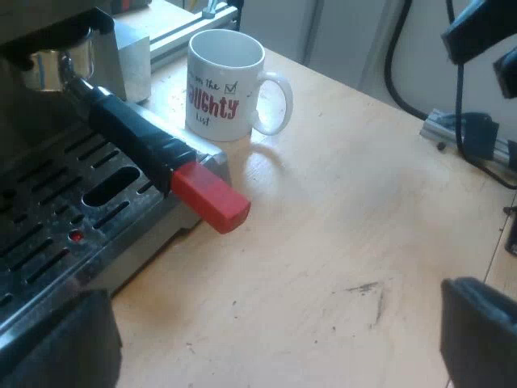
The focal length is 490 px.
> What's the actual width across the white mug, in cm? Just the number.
11.0
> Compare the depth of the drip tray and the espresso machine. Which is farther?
espresso machine
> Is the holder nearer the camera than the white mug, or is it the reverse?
holder
